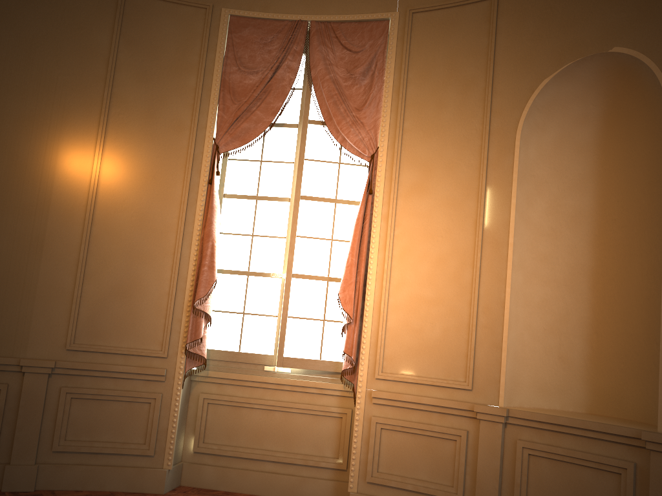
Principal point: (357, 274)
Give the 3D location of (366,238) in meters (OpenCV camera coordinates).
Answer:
(0.07, -0.26, 4.21)

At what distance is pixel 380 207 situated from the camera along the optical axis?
424 cm

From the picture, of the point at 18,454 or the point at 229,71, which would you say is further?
the point at 229,71

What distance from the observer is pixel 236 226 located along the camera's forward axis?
4.64m

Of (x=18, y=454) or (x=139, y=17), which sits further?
(x=139, y=17)

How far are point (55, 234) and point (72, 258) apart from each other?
0.20 metres

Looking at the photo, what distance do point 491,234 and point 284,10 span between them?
2.50m

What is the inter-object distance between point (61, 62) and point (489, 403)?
391 centimetres

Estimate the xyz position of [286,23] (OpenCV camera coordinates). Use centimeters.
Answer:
(-57, -202, 461)

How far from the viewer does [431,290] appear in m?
4.01

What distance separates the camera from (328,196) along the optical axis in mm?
4522

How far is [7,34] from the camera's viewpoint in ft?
13.4

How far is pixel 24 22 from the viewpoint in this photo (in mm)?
4157

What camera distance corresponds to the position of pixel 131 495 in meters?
4.04

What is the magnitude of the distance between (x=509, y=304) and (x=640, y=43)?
5.72 feet

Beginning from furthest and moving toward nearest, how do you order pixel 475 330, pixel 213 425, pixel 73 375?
pixel 213 425, pixel 73 375, pixel 475 330

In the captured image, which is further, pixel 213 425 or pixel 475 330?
pixel 213 425

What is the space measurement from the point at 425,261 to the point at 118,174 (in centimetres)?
239

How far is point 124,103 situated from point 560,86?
3186mm

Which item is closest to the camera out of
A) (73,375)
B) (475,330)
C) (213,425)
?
(475,330)

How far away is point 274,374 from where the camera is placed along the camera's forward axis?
4.43 meters

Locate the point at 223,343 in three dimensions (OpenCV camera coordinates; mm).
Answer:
(-1061, 550, 4533)

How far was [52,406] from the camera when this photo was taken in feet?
13.3
